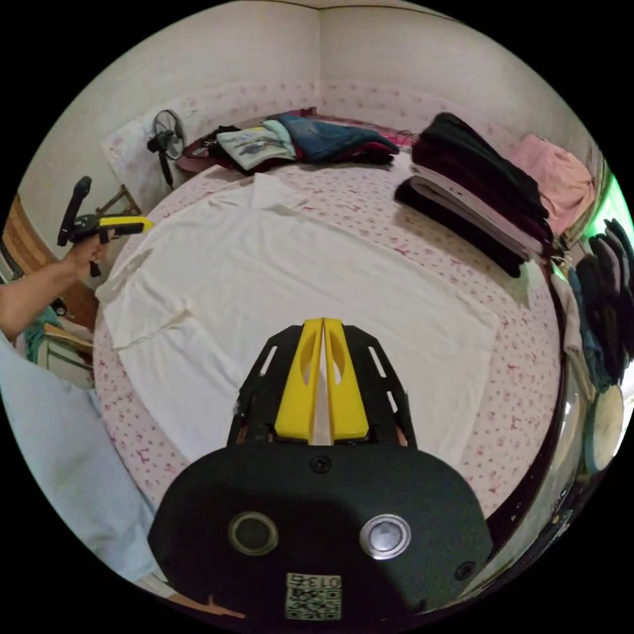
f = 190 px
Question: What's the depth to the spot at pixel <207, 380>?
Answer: 18.1 centimetres

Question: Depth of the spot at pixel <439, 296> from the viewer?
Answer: 22.8 centimetres

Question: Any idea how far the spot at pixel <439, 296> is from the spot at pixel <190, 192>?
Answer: 65.2 centimetres

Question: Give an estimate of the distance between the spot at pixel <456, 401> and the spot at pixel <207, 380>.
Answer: 28.9 centimetres

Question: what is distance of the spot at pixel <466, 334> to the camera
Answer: 20.5 centimetres

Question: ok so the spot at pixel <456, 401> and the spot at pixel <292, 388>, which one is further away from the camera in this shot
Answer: The spot at pixel <456, 401>

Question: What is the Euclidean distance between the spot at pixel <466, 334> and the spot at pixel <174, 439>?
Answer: 39.2 centimetres

